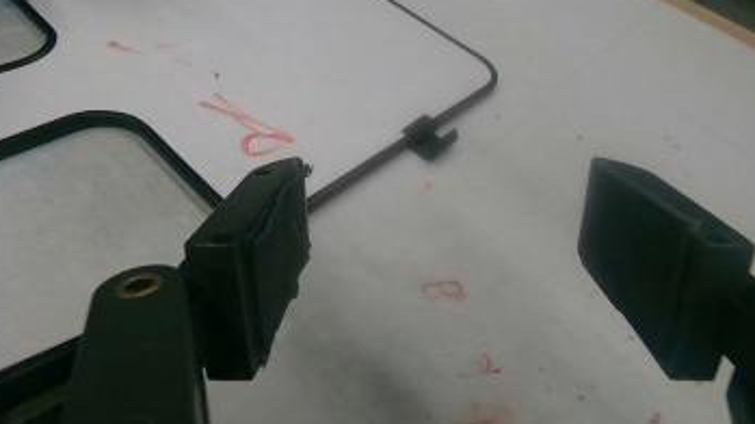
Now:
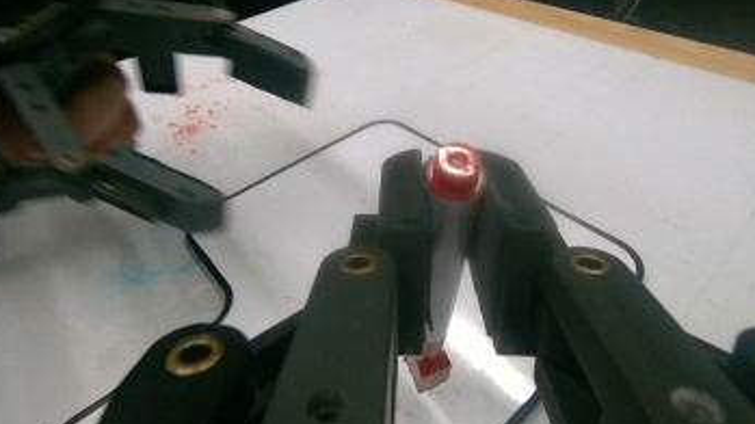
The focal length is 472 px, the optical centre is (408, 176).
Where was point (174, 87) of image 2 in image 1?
out of view
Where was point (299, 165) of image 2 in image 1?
out of view
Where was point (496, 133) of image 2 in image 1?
out of view
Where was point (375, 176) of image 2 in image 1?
out of view
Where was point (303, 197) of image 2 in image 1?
out of view
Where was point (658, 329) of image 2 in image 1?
on the gripper
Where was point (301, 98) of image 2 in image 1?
out of view
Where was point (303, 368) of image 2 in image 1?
on the gripper
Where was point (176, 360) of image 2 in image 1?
on the gripper
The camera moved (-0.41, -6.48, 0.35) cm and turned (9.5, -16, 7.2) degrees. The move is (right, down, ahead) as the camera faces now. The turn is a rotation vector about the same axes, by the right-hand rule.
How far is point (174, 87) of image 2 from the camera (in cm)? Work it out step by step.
In image 1: out of view, so can't triangulate
Estimated depth: about 22.8 cm
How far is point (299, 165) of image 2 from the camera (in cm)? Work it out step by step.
In image 1: out of view, so can't triangulate
Estimated depth: about 30.9 cm
